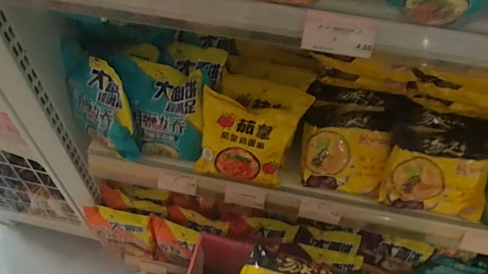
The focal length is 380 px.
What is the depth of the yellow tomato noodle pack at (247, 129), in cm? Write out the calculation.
Endpoints: (203, 89), (300, 118)
True size ≈ 15.8 cm
Size in the image = √((300 - 203)² + (118 - 89)²) = 101 px
Distance = focal length × true size / size in the image = 380 × 15.8 / 101 = 59.4 cm
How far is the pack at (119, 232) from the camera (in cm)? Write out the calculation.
Endpoints: (86, 221), (153, 236)
True size ≈ 15.7 cm
Size in the image = √((153 - 86)² + (236 - 221)²) = 69 px
Distance = focal length × true size / size in the image = 380 × 15.7 / 69 = 86.5 cm
